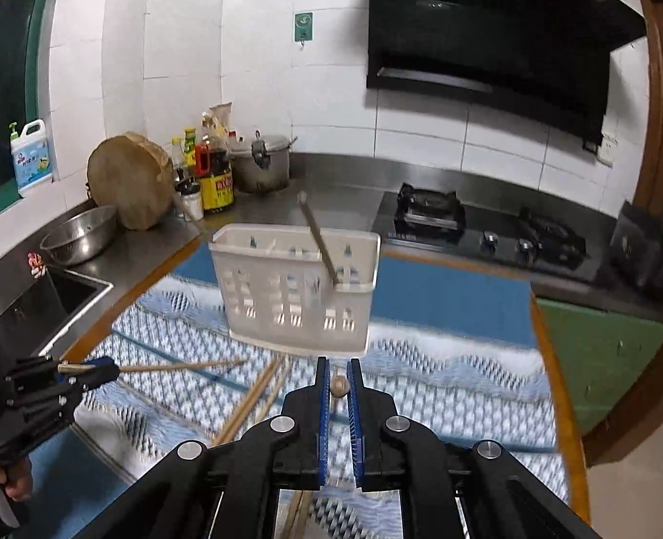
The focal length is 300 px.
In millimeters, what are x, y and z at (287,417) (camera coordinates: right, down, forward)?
(-13, 42, 78)

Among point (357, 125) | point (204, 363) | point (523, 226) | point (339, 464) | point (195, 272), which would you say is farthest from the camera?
point (357, 125)

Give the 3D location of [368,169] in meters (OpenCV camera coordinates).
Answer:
(0.136, -0.376, 1.070)

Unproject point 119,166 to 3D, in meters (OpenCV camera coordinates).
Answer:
(-0.620, -0.317, 0.675)

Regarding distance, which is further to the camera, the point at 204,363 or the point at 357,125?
the point at 357,125

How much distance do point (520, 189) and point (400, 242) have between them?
0.626 m

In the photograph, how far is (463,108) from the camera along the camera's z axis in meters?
0.873

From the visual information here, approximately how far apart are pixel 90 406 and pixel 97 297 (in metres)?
0.312

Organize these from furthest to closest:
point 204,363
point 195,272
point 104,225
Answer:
point 104,225 → point 195,272 → point 204,363

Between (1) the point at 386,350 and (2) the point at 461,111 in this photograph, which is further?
(2) the point at 461,111

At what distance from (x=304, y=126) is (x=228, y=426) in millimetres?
1073

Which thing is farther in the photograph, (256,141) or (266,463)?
(256,141)

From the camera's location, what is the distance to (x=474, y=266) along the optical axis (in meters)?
0.627

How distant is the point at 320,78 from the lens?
3.112 feet

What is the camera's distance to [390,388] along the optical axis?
1.053ft

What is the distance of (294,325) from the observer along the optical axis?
1.161 ft

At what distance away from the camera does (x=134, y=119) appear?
28.79 inches

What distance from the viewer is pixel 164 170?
67.3 centimetres

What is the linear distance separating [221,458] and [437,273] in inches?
19.51

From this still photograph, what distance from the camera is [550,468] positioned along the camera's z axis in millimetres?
208

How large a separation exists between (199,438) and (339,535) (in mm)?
177

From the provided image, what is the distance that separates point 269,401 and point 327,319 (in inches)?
4.59

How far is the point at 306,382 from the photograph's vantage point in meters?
0.333
